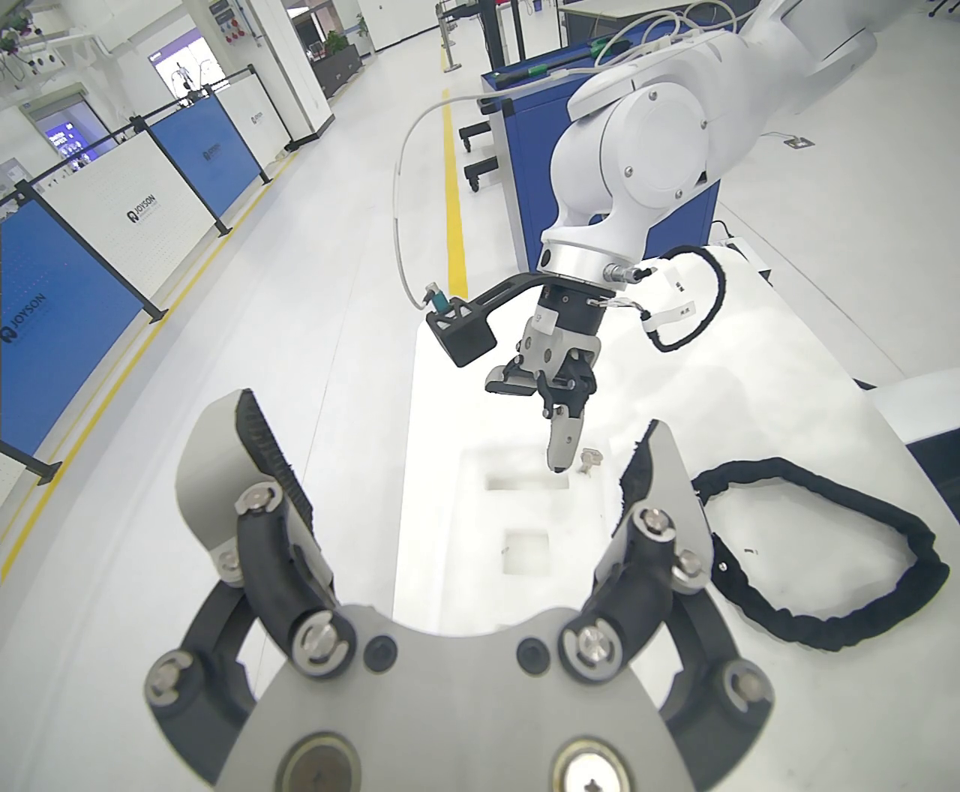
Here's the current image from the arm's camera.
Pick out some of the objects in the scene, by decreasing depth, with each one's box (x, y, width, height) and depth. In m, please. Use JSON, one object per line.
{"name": "white partition panel", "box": [217, 76, 73, 91], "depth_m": 4.139}
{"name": "blue partition panel", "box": [152, 98, 108, 118], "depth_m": 3.402}
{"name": "white partition panel", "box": [44, 133, 169, 164], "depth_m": 2.638}
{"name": "small metal part", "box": [578, 448, 25, 25], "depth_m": 0.460}
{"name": "small metal part", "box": [603, 263, 40, 21], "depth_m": 0.256}

